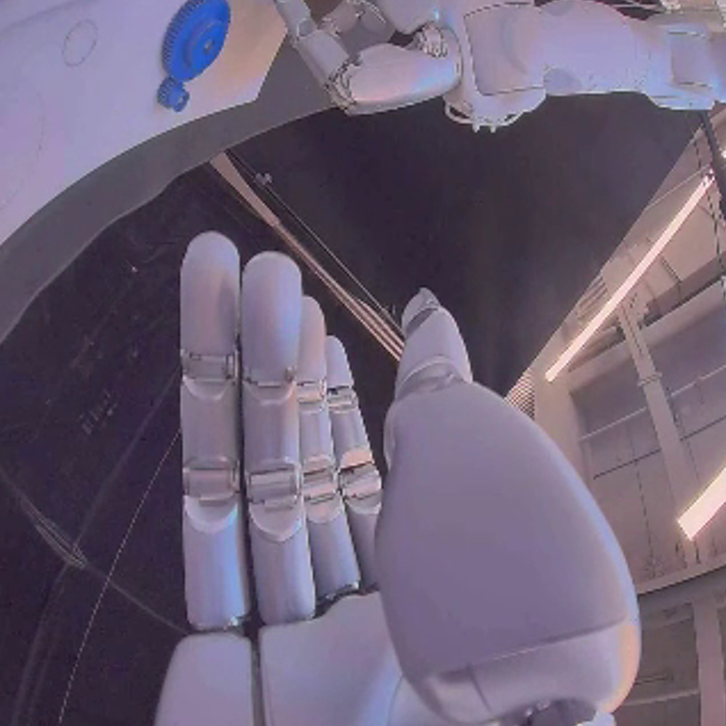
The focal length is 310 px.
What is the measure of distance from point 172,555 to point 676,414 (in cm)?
305.8

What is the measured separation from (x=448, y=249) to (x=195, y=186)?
0.801m

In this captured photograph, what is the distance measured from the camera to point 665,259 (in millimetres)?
2054

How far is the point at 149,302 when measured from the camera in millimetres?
655

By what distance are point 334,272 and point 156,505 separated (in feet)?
2.368

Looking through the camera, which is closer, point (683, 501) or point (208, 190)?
point (208, 190)

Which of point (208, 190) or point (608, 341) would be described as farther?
point (608, 341)

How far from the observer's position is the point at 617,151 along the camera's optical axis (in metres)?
0.770

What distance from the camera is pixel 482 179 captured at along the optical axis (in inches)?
34.96

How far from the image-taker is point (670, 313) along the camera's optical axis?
186.9 cm

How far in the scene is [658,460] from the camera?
1623 mm

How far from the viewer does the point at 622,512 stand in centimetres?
173.5

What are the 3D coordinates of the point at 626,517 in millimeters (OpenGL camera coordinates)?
(2040, -941, -1680)

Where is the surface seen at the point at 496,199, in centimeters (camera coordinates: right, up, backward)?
(42.4, 44.6, -90.9)

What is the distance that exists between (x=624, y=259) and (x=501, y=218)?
301.8 cm

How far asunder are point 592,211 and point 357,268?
2.857ft

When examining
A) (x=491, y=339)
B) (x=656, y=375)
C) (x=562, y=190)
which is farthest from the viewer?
(x=656, y=375)

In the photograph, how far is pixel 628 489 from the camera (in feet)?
5.799

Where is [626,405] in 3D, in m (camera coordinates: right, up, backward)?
(2.277, -0.244, -2.016)

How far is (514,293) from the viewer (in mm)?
1032

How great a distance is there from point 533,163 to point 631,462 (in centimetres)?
227.1

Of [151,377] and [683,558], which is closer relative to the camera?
[151,377]

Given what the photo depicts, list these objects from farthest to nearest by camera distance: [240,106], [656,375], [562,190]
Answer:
[656,375], [562,190], [240,106]
